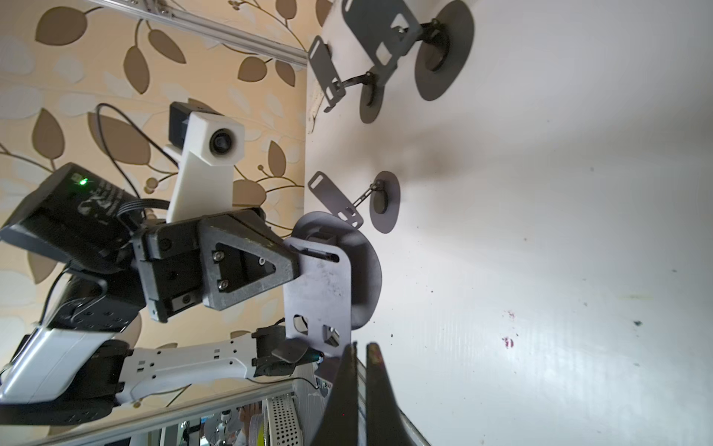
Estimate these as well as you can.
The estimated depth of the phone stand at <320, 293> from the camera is 18 centimeters.
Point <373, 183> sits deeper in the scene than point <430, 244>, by 10 centimeters.
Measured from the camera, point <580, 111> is 16 centimeters away.
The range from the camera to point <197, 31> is 73 centimeters.
